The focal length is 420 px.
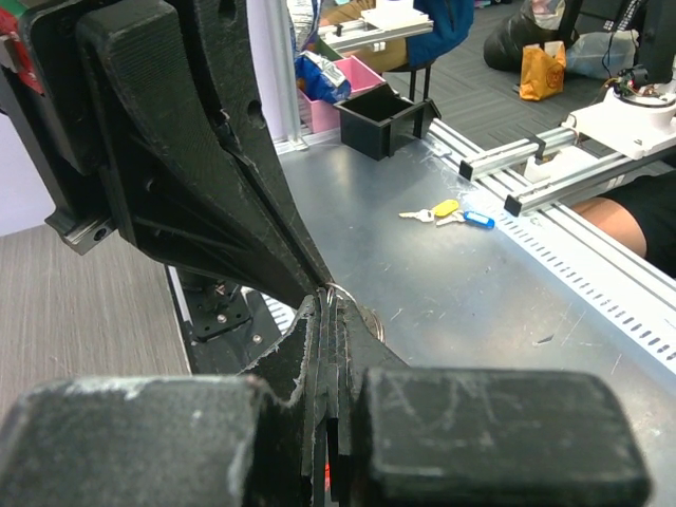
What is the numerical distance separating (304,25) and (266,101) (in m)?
0.15

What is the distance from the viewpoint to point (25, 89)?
106mm

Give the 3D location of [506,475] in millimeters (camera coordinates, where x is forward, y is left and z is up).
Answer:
(30, -12, -16)

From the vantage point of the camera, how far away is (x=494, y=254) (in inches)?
22.92

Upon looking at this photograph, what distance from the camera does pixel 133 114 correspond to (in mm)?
105

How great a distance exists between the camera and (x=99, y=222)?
15.6 centimetres

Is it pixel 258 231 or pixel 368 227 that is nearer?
pixel 258 231

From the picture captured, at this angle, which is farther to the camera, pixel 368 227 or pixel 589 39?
pixel 589 39

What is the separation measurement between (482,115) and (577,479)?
9.195 ft

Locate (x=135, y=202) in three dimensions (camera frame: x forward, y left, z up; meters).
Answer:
(0.145, 0.072, 0.019)

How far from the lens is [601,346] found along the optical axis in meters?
0.47

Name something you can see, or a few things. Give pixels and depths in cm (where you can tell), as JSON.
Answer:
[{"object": "pink box", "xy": [362, 73], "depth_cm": 87.8}, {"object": "blue key", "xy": [477, 220], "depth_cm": 62.5}, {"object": "yellow-green key", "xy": [444, 209], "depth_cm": 64.6}, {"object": "black bin", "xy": [380, 121]}]

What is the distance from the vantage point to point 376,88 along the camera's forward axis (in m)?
0.80

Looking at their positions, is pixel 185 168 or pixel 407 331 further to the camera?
pixel 407 331

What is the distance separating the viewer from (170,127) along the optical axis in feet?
0.38

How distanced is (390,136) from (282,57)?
0.763 feet

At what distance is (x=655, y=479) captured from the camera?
37.2 cm

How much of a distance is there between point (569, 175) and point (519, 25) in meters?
2.61
